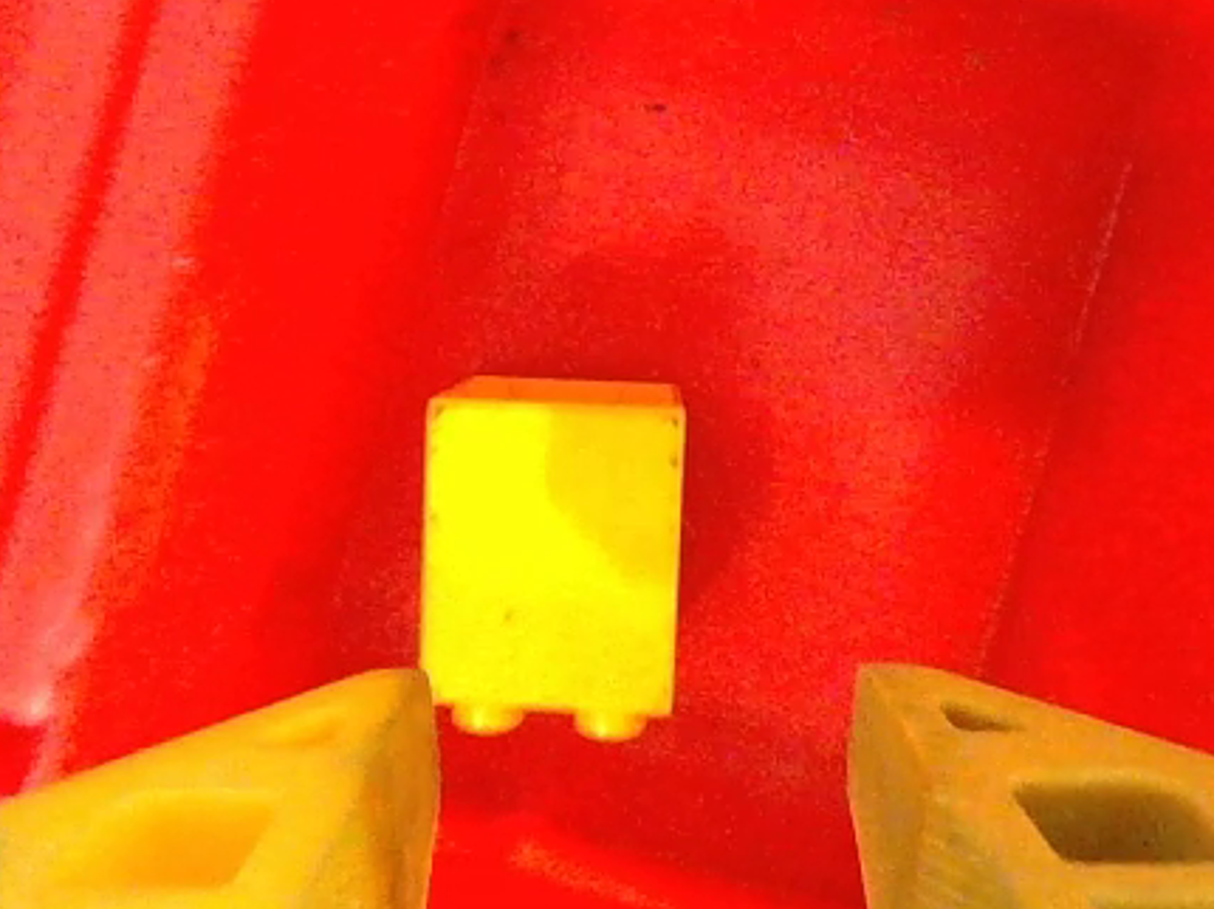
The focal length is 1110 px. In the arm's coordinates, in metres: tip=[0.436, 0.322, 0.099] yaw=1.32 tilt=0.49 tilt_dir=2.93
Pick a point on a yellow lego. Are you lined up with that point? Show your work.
Yellow lego: at (551, 540)
Going straight down, the gripper lands at: (645, 608)
Offset right in the image ~ -0.011 m
Offset up in the image ~ 0.008 m
Image right, in the arm's axes = (cos(yaw), sin(yaw)) = (cos(1.32), sin(1.32)) = (0.248, 0.969)
Image up, in the arm's axes = (-sin(yaw), cos(yaw)) = (-0.969, 0.248)
Move = offset right * image right + offset up * image up = -0.011 * (0.248, 0.969) + 0.008 * (-0.969, 0.248) = (-0.010, -0.009) m
Goal = tip + move = (0.436, 0.322) + (-0.010, -0.009) = (0.426, 0.313) m
Length of the move = sqrt((-0.010)**2 + (-0.009)**2) = 0.013 m
Lined up (within 0.02 m)? 0.013 < 0.02, so yes
